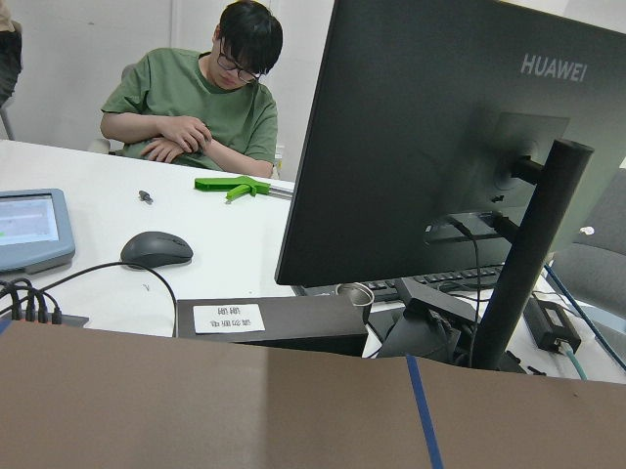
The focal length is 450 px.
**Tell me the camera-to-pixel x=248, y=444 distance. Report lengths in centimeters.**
36.0 centimetres

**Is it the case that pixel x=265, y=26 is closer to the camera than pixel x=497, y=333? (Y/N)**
N

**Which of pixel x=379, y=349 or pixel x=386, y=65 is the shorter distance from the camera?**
pixel x=386, y=65

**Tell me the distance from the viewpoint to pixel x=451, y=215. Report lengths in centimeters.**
53.7 centimetres

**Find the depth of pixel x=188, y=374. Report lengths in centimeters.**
41.0 centimetres

